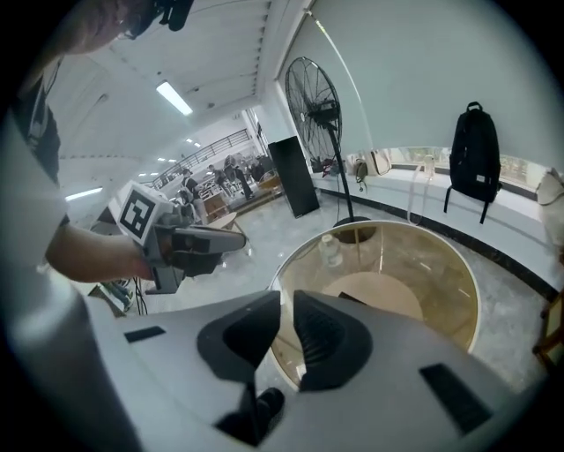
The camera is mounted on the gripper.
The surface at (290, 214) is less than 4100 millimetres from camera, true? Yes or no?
Yes.
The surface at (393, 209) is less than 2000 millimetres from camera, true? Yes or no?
Yes.
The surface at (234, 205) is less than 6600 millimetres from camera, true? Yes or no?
Yes.
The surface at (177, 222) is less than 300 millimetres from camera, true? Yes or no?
Yes.
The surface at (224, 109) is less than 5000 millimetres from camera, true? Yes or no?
Yes.
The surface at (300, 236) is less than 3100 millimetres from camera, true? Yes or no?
Yes.
